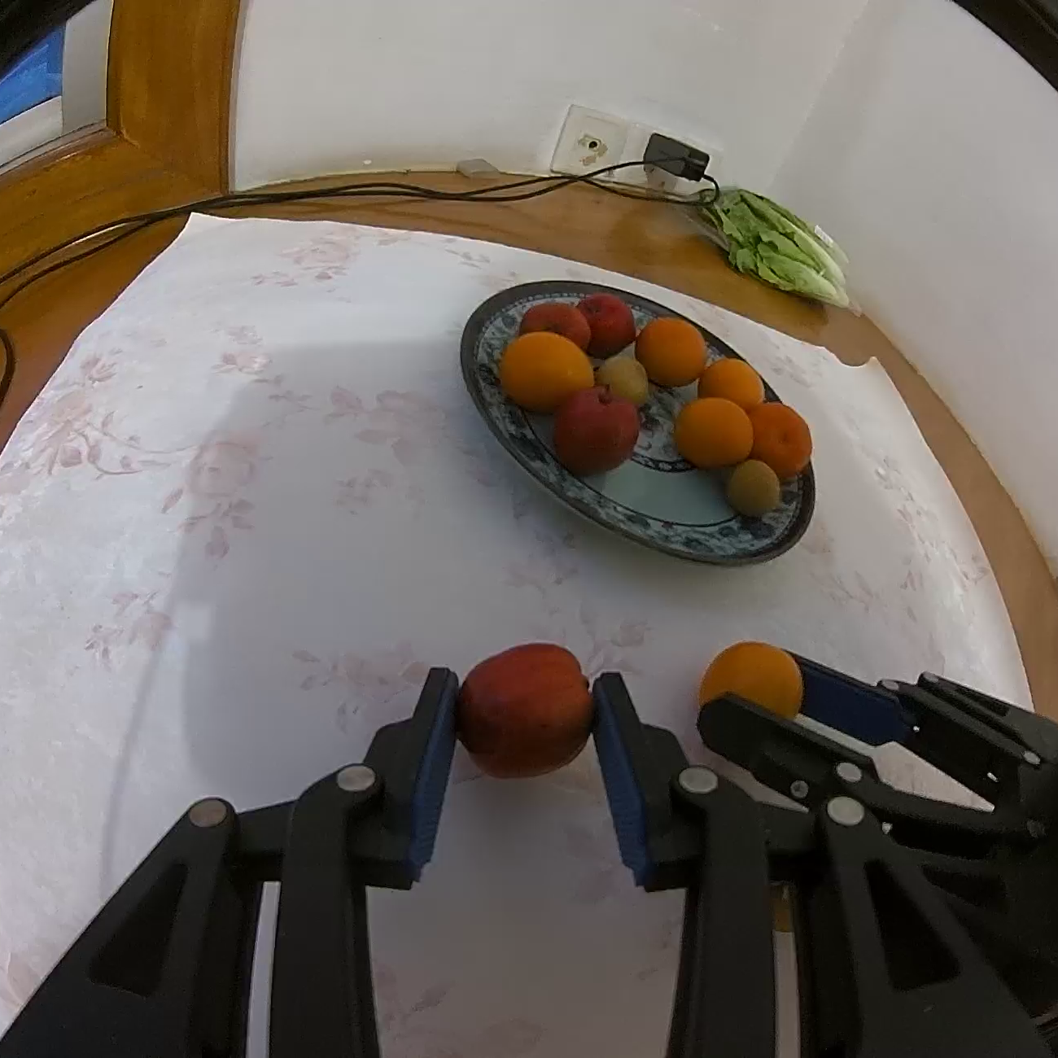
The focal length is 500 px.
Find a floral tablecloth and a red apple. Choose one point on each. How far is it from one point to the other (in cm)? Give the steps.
Floral tablecloth: at (216, 488), depth ≈ 14.7 cm
Red apple: at (524, 710), depth ≈ 10.5 cm
Difference in the image plane ≈ 11.9 cm
Depth difference = 14.7 - 10.5 = 4.2 cm
Straight-line distance = √(difference in the image plane² + depth difference²) = √(11.9² + 4.2²) = 12.6 cm
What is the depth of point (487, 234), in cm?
31.0
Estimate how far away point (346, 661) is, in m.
0.133
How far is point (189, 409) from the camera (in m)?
0.159
